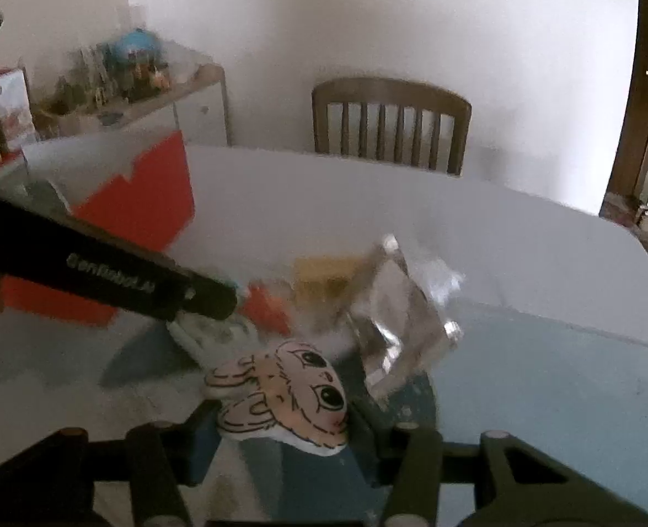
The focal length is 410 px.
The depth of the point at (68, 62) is 852 mm.
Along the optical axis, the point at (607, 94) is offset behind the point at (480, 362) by 641 mm.
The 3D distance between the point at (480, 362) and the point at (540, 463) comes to 229 mm.
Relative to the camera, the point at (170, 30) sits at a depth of 1141 mm.
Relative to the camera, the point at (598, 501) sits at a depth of 52 mm.
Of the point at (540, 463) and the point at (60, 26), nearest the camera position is the point at (540, 463).
